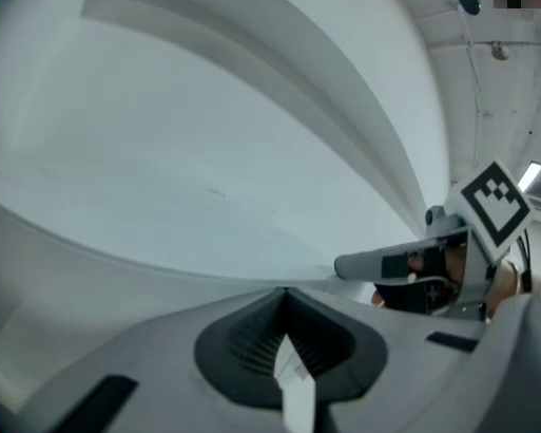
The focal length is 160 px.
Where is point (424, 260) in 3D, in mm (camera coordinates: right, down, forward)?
(124, 38, 93)

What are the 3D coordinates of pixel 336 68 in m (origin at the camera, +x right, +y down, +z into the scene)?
(0.173, -0.411, 0.313)

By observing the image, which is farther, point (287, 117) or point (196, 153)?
point (287, 117)

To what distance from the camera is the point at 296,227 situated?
0.527m

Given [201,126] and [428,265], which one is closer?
[428,265]

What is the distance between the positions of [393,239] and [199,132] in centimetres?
141.6

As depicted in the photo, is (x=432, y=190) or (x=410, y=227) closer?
(x=432, y=190)

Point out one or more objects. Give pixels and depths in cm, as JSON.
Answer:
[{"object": "microwave", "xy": [215, 130], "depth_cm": 34.2}]

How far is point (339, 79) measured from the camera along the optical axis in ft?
1.153

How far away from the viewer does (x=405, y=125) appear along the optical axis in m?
0.420

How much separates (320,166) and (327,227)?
0.243 metres

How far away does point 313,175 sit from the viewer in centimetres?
51.1

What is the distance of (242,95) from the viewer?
1.123 feet

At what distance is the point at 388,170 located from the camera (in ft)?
2.440

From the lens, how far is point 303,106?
42.6 centimetres

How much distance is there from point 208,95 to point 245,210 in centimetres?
30.2

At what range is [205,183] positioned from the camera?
0.363 m

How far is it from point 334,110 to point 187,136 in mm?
499
